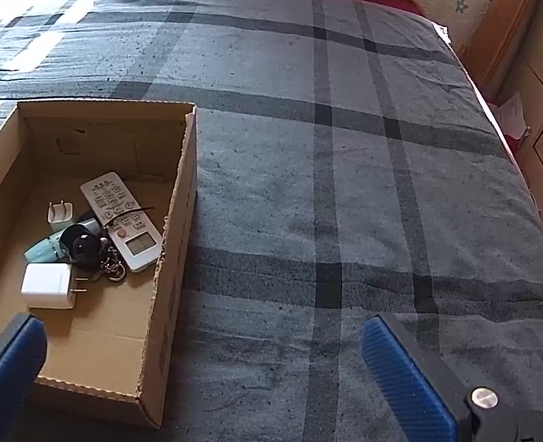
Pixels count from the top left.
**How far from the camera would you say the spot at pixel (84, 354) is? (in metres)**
Estimated at 0.308 m.

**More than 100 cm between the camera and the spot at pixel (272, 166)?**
no

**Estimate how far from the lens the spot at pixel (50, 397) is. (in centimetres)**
Estimated at 22.0 cm.

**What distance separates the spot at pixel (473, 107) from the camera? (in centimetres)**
Roughly 66.4 cm.

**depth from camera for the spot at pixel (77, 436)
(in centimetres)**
Looks like 25.9 cm.

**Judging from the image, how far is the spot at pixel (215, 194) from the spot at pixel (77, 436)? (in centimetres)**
Approximately 30.3 cm.

